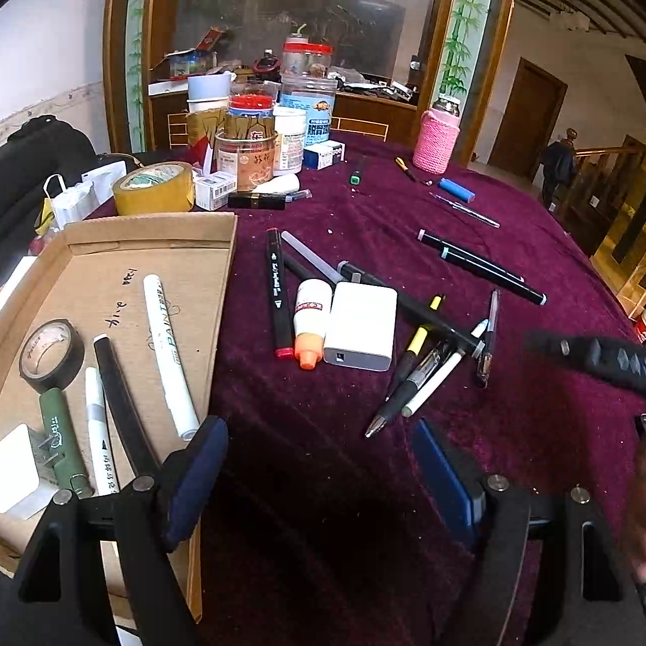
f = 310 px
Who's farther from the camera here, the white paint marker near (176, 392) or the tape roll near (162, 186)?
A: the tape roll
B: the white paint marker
A
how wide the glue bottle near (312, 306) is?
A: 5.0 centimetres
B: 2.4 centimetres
B
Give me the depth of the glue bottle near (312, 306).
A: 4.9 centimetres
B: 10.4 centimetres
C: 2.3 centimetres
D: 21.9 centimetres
D
